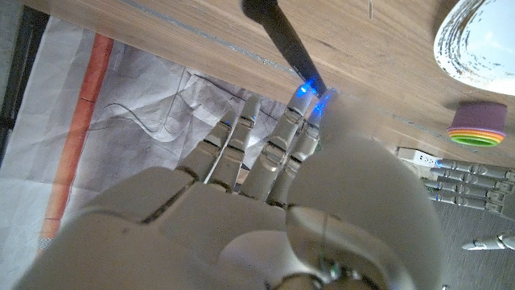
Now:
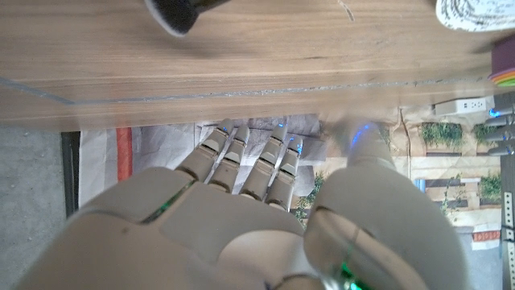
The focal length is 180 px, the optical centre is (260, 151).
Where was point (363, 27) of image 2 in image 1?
[375, 31]
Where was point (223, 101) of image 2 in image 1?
[223, 54]
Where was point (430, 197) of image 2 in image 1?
hidden
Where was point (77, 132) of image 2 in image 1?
[46, 15]
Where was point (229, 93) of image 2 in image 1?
[233, 46]
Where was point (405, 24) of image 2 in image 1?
[408, 47]
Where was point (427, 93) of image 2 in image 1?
[399, 132]
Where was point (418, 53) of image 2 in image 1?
[406, 84]
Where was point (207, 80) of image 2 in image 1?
[217, 18]
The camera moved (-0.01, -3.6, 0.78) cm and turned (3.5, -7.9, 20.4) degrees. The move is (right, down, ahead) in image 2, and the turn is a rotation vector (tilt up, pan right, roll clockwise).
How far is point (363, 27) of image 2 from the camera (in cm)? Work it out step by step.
Match in image 1: (375, 31)
Lens distortion: small, but non-square pixels can throw off triangulation
Estimated depth ≈ 18.4 cm
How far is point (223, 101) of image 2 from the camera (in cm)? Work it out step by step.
Match in image 1: (223, 54)
Lens distortion: small, but non-square pixels can throw off triangulation
Estimated depth ≈ 38.3 cm
